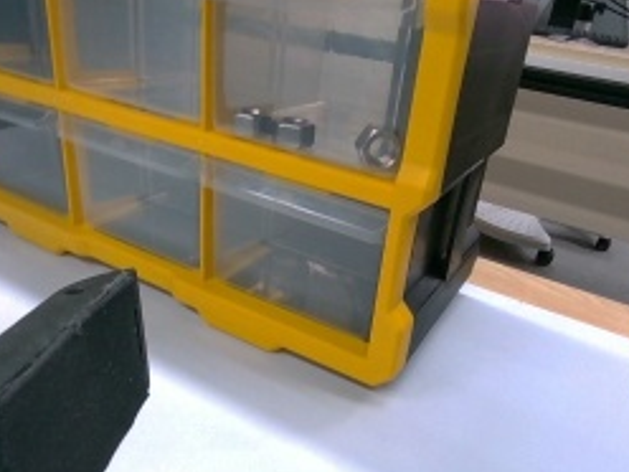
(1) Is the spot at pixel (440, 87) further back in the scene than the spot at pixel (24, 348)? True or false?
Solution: True
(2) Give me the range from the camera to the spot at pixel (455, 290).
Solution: About 0.367m
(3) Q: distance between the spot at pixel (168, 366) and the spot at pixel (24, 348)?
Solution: About 0.248m
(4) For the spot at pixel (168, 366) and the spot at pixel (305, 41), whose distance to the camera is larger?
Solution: The spot at pixel (168, 366)
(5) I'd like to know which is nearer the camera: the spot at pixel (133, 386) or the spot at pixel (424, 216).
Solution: The spot at pixel (133, 386)
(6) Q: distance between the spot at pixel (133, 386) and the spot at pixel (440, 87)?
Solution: About 0.181m
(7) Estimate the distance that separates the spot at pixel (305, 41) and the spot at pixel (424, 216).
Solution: About 0.102m
